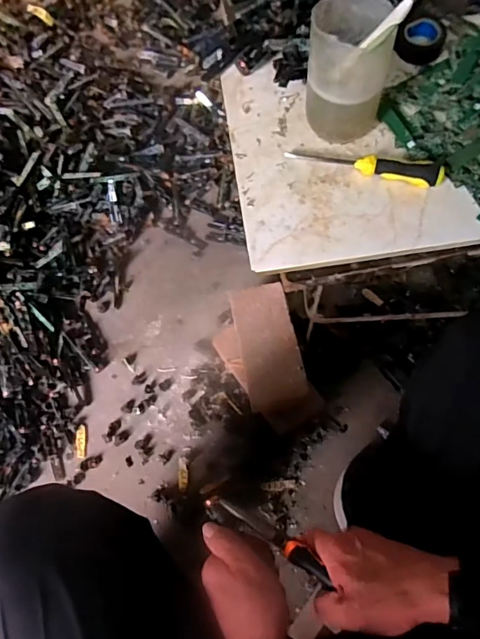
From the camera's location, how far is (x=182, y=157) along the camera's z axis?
1034 millimetres

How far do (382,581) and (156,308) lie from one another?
70.0 cm

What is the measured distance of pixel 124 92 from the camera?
107.3 centimetres

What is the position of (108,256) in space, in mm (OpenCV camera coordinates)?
(-263, -121, 971)

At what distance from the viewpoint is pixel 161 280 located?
0.951 m

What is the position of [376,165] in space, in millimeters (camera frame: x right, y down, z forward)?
(136, -149, 483)

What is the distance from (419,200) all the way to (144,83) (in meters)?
0.846

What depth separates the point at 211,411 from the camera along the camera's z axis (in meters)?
0.833

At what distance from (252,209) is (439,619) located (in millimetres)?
385

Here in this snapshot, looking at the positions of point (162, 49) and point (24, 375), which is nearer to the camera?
point (24, 375)

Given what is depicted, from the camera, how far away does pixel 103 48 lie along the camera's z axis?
1160 mm

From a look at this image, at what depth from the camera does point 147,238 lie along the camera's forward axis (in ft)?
3.229

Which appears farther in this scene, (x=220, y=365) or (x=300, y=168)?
(x=220, y=365)

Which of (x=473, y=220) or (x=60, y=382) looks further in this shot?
(x=60, y=382)

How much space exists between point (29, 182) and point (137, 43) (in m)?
0.443

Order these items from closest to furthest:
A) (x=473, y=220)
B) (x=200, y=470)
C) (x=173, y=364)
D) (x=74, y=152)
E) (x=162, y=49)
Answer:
(x=473, y=220) < (x=200, y=470) < (x=173, y=364) < (x=74, y=152) < (x=162, y=49)

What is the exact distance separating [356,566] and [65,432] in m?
0.638

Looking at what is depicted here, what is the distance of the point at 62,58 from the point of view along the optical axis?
3.781 ft

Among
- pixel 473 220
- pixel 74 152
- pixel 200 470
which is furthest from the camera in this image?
pixel 74 152

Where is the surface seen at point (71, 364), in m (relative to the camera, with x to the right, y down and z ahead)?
(-0.312, 0.088, 0.871)

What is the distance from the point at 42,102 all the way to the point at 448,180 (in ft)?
3.081

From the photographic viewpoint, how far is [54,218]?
3.206ft

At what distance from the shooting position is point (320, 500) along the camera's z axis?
765 millimetres
